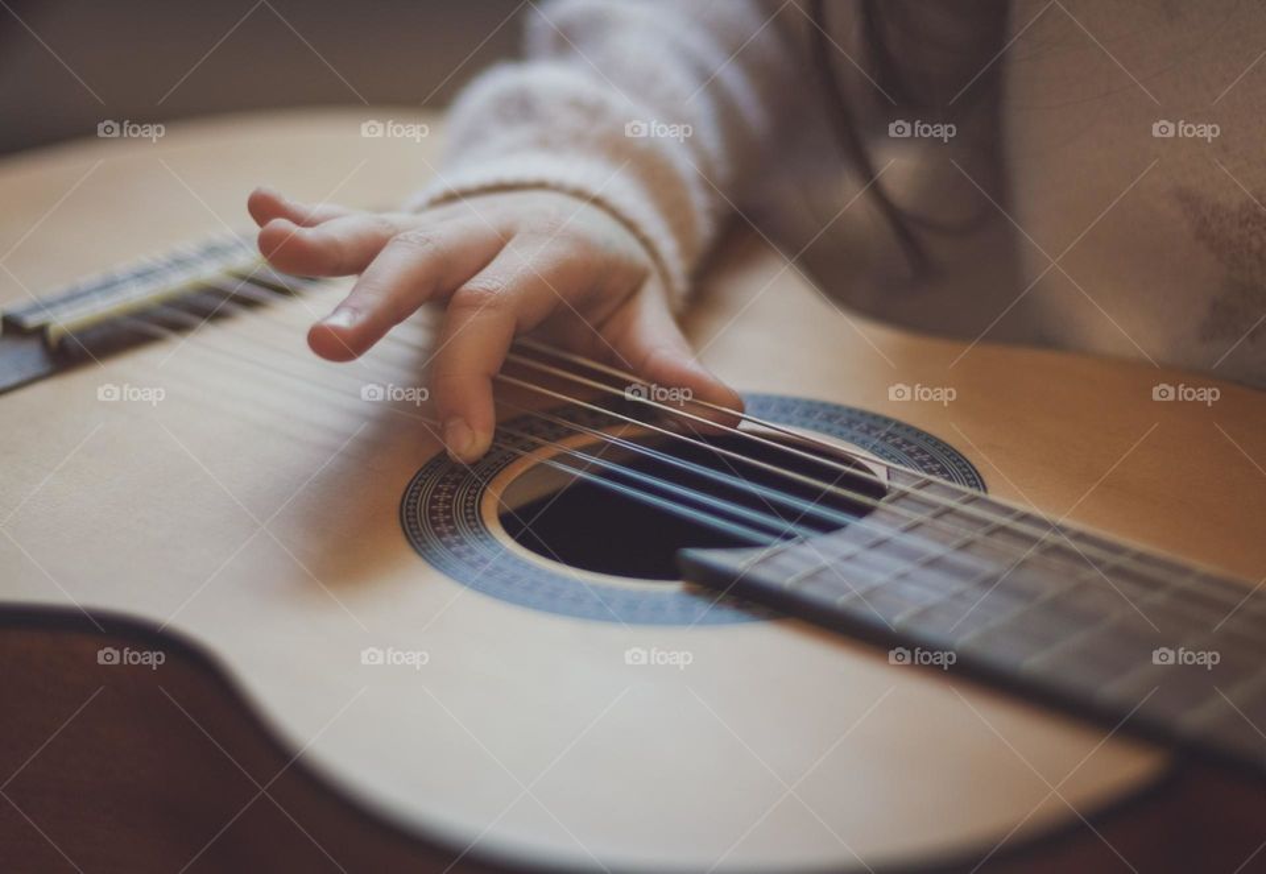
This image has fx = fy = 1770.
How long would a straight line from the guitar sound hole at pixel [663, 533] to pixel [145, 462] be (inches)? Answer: A straight line from the guitar sound hole at pixel [663, 533] to pixel [145, 462] would be 4.4 inches long.
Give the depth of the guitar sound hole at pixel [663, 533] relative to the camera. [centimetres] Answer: The guitar sound hole at pixel [663, 533] has a depth from the camera of 39.5 centimetres.
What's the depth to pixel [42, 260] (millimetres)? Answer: The z-distance from the camera to pixel [42, 260] is 474 millimetres.
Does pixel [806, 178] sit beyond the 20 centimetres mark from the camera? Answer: Yes
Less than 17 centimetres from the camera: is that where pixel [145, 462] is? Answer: No
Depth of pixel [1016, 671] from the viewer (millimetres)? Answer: From where the picture was taken, pixel [1016, 671] is about 296 millimetres away.
